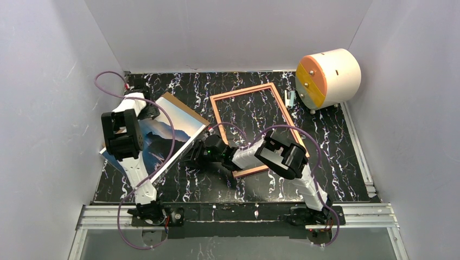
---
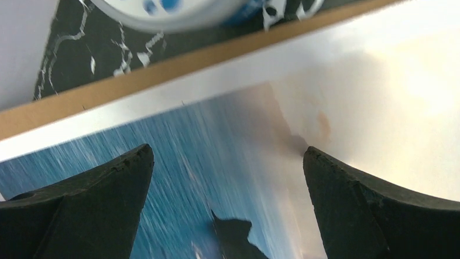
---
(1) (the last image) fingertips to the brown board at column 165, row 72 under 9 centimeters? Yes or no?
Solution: yes
